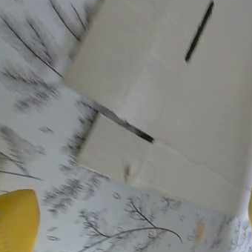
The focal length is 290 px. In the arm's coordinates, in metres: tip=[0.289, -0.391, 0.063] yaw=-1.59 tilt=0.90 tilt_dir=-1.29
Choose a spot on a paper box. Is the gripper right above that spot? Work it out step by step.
Paper box: pixel (195, 88)
Going straight down, the gripper lands at: (62, 164)
Gap right in the image ~ 0.103 m
Gap up in the image ~ 0.017 m
Image right, in the arm's axes = (cos(yaw), sin(yaw)) = (cos(-1.59), sin(-1.59)) = (-0.019, -1.000)
Image up, in the arm's axes = (-sin(yaw), cos(yaw)) = (1.000, -0.019)
Move = gap right * image right + gap up * image up = 0.103 * (-0.019, -1.000) + 0.017 * (1.000, -0.019) = (0.015, -0.103) m
Target = tip + move = (0.289, -0.391) + (0.015, -0.103) = (0.304, -0.494) m
Distance to move = sqrt(0.015**2 + (-0.103)**2) = 0.104 m
Lined up (within 0.02 m)? 0.104 >= 0.02, so no
